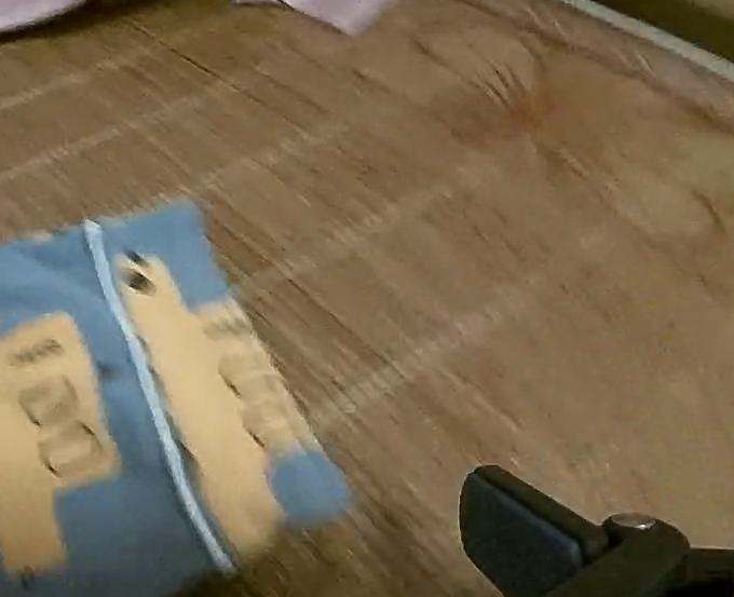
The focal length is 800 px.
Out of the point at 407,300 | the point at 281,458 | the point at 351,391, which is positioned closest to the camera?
the point at 281,458

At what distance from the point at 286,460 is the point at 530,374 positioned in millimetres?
81

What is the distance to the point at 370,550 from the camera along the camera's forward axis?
0.592ft

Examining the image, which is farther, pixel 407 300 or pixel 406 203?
pixel 406 203

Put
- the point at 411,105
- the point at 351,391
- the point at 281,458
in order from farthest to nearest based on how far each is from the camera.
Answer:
the point at 411,105 → the point at 351,391 → the point at 281,458

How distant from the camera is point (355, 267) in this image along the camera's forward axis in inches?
10.11

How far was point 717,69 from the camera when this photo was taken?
1.226 feet

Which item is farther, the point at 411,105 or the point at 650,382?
the point at 411,105

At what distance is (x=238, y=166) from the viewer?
0.988ft

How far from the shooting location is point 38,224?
10.79 inches

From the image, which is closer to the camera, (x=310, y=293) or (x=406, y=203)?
(x=310, y=293)

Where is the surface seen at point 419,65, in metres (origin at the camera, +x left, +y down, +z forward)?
(-0.027, -0.109, 0.365)

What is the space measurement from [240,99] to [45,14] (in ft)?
0.442

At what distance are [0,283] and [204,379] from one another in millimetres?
78

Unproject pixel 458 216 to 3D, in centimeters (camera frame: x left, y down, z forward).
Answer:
(-3.2, -2.8, 27.9)

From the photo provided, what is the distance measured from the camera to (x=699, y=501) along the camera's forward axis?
0.623 ft

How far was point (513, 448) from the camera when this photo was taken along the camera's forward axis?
204 mm

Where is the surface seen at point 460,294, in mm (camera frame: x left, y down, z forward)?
(-29, -1, 248)

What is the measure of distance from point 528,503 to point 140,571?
9.5 cm

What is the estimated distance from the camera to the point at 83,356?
20.3 centimetres

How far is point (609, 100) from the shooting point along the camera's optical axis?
13.58 inches

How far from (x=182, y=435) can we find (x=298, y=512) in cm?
3.6
